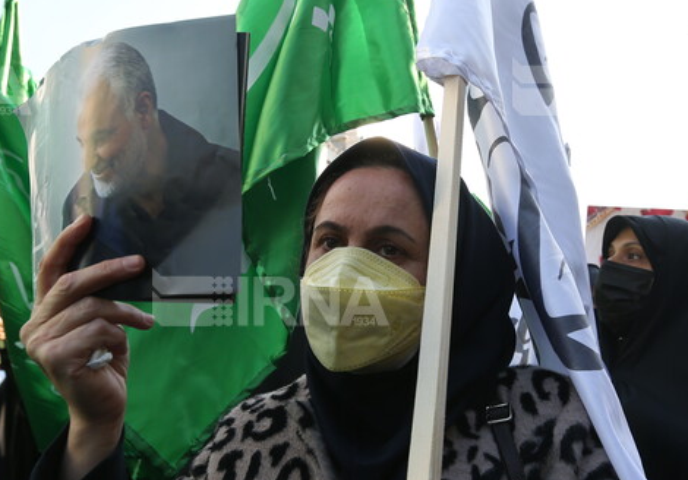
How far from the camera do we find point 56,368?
1.43m

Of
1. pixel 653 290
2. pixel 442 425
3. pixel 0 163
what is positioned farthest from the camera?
pixel 0 163

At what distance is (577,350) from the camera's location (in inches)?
62.3

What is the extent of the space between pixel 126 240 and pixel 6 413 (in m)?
3.06

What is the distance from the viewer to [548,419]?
159cm

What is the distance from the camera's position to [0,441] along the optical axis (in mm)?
4143

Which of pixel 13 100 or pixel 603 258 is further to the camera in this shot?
pixel 13 100

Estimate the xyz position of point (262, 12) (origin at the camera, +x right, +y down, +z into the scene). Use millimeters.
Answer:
(-296, -837, 3314)

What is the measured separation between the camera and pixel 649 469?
2.40 m

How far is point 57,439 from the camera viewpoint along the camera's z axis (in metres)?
1.51

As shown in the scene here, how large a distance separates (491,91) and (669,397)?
1425 millimetres

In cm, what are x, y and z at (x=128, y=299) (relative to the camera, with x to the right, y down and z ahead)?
(-34, 10, 143)

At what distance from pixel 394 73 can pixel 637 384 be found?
1260 mm

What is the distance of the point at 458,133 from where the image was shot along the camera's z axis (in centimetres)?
153

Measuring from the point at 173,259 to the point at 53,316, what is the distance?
224 millimetres

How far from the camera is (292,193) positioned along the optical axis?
3.11 meters

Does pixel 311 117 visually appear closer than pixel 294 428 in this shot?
No

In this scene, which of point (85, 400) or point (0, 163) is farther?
point (0, 163)

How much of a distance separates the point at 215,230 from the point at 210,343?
1786 millimetres

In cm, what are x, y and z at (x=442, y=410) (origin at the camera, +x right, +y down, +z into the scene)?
(15, 26, 135)

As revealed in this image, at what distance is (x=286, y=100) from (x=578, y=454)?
188 cm

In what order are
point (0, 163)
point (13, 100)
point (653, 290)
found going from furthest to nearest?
point (13, 100) → point (0, 163) → point (653, 290)

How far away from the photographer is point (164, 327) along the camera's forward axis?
10.5 ft
